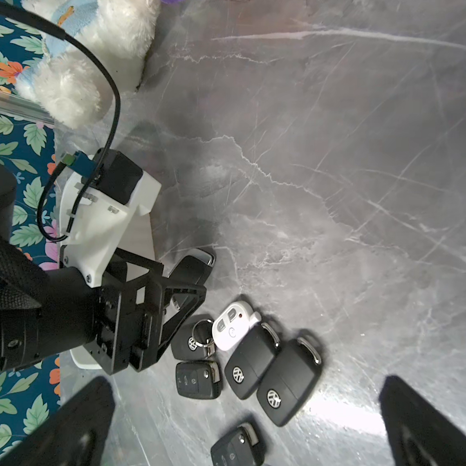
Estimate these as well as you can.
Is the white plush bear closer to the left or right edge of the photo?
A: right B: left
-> B: left
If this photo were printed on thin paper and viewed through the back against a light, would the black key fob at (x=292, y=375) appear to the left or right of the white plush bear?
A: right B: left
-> B: left
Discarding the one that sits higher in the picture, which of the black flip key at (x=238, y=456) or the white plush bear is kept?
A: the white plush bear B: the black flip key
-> B: the black flip key
